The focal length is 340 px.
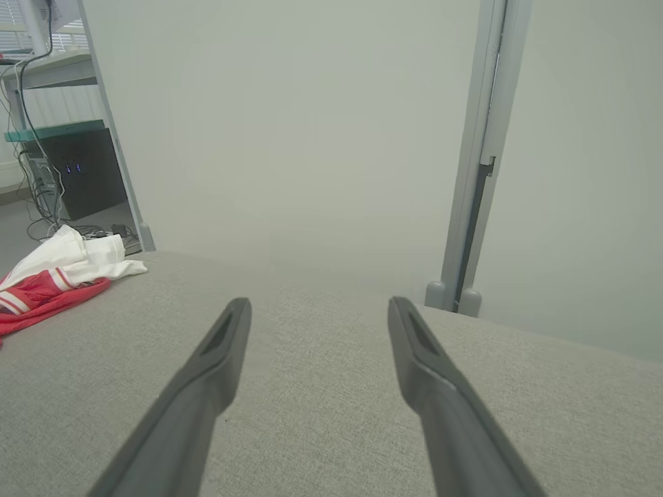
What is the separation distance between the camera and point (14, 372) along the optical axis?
32.4cm

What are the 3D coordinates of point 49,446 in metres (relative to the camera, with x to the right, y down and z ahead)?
(-0.230, 0.161, 0.246)

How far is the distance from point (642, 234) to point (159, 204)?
45.94 inches

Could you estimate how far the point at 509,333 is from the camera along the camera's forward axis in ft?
1.30

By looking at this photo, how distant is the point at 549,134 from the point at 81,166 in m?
2.40

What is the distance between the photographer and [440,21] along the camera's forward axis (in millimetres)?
578

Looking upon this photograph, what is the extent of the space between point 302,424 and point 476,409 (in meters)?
0.23

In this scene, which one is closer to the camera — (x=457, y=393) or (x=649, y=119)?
(x=457, y=393)

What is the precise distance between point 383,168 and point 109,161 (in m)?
2.22

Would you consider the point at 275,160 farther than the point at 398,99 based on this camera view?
Yes

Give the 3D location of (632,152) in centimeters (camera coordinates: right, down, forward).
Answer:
(44.4, -14.2, 52.5)

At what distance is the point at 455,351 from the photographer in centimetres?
35.0

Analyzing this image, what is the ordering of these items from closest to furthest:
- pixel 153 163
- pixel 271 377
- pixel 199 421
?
pixel 199 421
pixel 271 377
pixel 153 163

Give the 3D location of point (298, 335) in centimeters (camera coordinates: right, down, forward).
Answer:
(-3.7, 9.7, 37.2)

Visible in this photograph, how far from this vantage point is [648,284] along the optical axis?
57.2cm

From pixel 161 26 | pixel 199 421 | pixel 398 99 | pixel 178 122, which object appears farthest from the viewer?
pixel 178 122

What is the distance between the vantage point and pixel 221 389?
7.5 centimetres

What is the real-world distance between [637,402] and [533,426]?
0.12 m

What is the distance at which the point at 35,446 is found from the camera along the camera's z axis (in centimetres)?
24.7

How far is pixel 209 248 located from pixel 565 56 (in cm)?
92.9

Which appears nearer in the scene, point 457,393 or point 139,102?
point 457,393

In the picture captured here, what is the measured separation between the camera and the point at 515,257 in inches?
25.83

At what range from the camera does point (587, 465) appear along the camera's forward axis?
234mm
